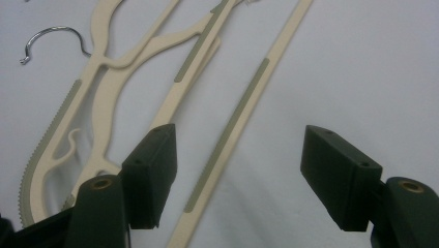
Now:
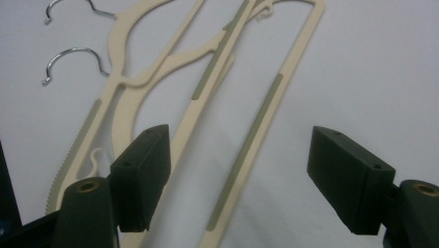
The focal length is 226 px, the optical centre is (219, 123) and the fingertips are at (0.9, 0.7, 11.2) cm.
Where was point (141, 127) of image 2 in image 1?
[122, 109]
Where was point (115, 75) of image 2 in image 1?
[97, 56]
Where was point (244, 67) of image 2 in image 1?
[230, 51]
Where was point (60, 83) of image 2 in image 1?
[39, 62]
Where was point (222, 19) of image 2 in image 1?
[209, 2]
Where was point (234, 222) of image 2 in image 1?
[213, 204]
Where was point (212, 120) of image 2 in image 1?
[195, 103]
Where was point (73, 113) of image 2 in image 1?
[52, 93]
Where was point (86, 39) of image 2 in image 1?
[68, 18]
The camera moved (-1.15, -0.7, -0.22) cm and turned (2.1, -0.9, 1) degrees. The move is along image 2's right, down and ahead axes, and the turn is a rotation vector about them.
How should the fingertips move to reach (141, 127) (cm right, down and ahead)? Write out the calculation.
In image 1: (122, 109)
Lens distortion: small
Without the rotation = (122, 109) rotated by (-2.1, 0.9, -1) degrees = (126, 119)
Disparity in x = 126 − 141 = -15 px
Pixels from centre = 126 − 219 = -93 px
Depth = (focal length × move right − pixels from centre × move ahead) / disparity = (226 × (-1.15) − (-93) × (-0.22)) / (-15) = (-259.9 − 20.46) / (-15) = -280.36 / (-15) = 18.7 cm
Right of the camera = (x − centre x) × depth / focal length = (141 − 219) × 18.7 / 226 = -6.5 cm
Down from the camera = (y − centre y) × depth / focal length = (127 − 123) × 18.7 / 226 = 0.3 cm
From the fingertips = (right, down, depth) − fingertips = (-6.5, 0.3, 18.7) − (0.9, 0.7, 11.2) = (-7.4, -0.4, 7.5) cm
If I closed now, would that point be between the fingertips? no
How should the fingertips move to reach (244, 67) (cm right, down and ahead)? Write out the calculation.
In image 1: (230, 51)
Lens distortion: small
Without the rotation = (230, 51) rotated by (-2.1, 0.9, -1) degrees = (232, 60)
Disparity in x = 232 − 244 = -12 px
Pixels from centre = 232 − 219 = 13 px
Depth = (focal length × move right − pixels from centre × move ahead) / disparity = (226 × (-1.15) − 13 × (-0.22)) / (-12) = (-259.9 − (-2.86)) / (-12) = -257.04 / (-12) = 21.4 cm
Right of the camera = (x − centre x) × depth / focal length = (244 − 219) × 21.4 / 226 = 2.4 cm
Down from the camera = (y − centre y) × depth / focal length = (67 − 123) × 21.4 / 226 = -5.3 cm
From the fingertips = (right, down, depth) − fingertips = (2.4, -5.3, 21.4) − (0.9, 0.7, 11.2) = (1.5, -6.0, 10.2) cm
If I closed now, would that point be between the fingertips? no
